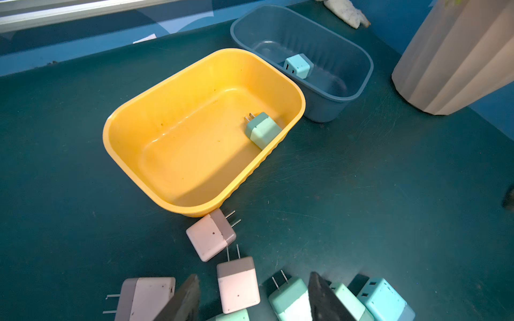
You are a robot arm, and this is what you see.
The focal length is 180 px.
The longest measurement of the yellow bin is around 233 mm.
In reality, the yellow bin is 152 mm wide.
